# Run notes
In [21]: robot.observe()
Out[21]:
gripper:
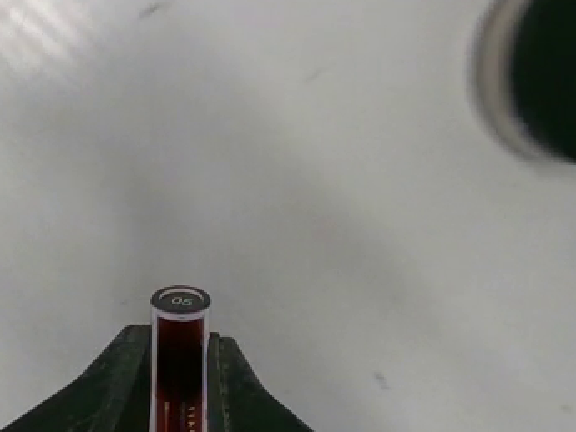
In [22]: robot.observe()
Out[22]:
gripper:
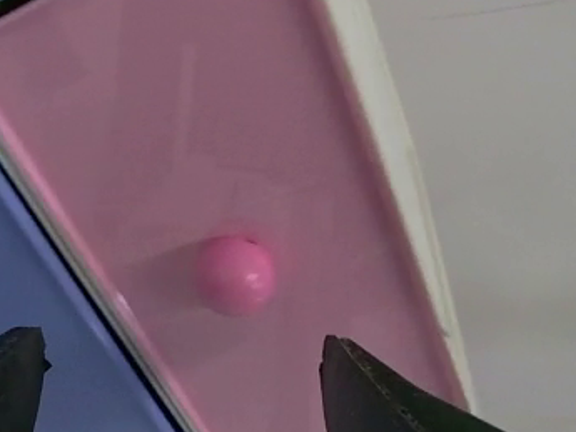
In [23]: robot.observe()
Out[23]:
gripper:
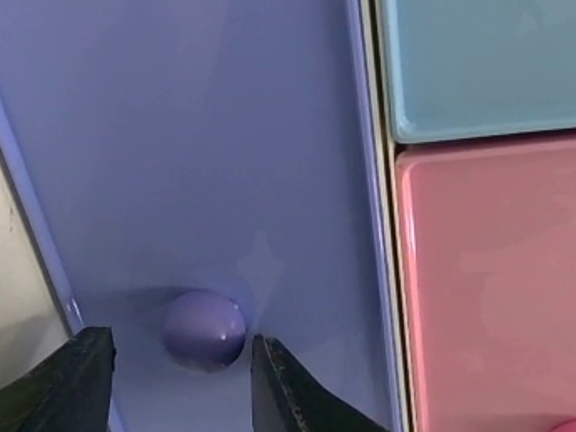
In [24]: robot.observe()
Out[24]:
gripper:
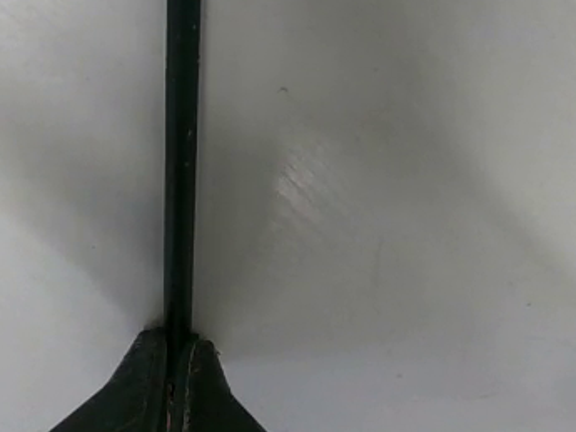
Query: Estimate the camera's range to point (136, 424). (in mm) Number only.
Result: 86
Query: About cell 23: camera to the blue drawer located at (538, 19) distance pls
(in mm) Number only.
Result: 109
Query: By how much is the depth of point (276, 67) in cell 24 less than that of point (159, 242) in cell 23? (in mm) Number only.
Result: 26
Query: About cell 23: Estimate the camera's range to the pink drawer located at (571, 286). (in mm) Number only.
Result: 128
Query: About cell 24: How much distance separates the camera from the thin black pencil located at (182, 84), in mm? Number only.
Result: 104
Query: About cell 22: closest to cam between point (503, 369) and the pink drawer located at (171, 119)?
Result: pink drawer located at (171, 119)
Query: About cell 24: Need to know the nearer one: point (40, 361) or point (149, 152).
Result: point (149, 152)
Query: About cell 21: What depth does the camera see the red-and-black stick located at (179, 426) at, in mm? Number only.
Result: 141
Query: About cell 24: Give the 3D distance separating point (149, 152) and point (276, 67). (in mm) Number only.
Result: 26
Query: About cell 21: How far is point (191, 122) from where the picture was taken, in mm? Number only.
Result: 196
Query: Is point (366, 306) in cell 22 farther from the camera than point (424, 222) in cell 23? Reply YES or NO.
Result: YES
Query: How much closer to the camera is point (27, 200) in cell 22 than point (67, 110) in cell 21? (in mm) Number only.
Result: 33
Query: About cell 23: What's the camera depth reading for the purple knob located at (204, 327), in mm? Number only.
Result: 129
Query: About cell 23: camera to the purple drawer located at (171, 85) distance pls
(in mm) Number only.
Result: 115
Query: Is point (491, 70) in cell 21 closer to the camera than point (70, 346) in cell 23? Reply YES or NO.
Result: NO
